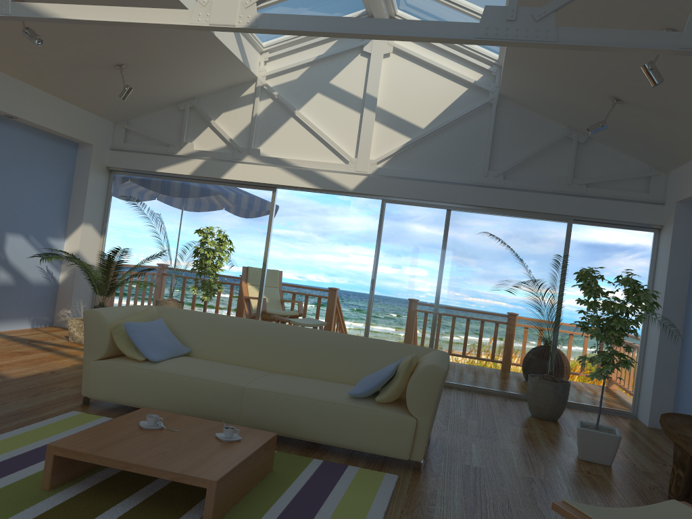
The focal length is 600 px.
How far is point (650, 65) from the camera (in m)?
3.732
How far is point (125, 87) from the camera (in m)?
6.043
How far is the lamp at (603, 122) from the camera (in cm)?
517.7
